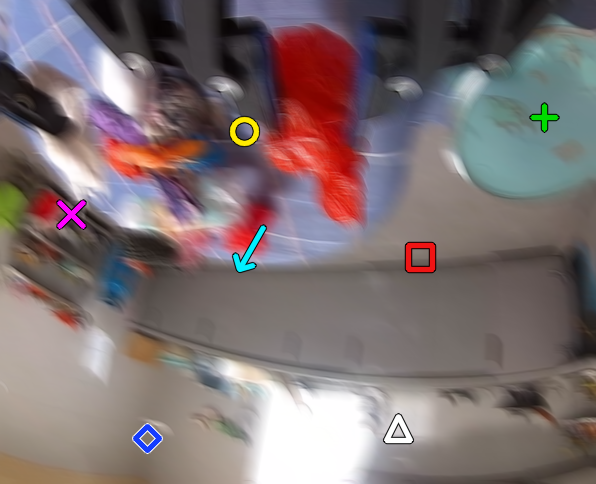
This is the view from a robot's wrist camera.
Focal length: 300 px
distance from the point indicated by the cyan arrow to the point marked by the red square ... 146 cm
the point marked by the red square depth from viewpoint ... 170 cm
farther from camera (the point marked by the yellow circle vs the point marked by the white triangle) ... the point marked by the white triangle
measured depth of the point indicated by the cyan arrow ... 247 cm
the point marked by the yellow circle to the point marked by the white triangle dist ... 223 cm
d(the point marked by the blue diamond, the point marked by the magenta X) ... 270 cm
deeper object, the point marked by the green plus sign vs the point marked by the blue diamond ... the point marked by the blue diamond
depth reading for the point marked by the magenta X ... 212 cm
